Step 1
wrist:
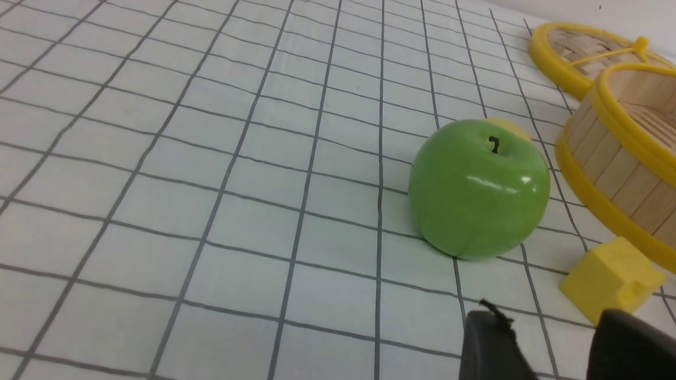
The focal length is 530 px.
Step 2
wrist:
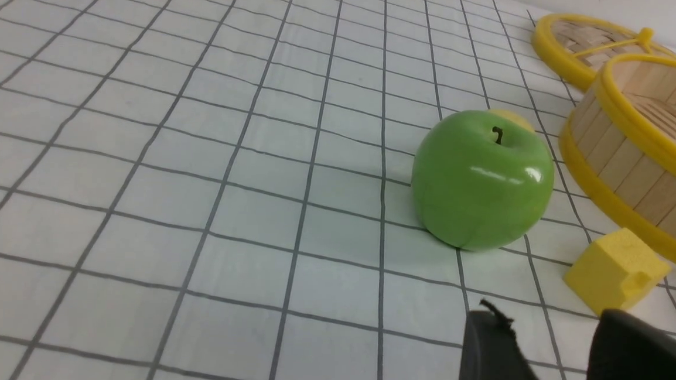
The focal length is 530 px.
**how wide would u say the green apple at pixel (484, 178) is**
8.0 centimetres.

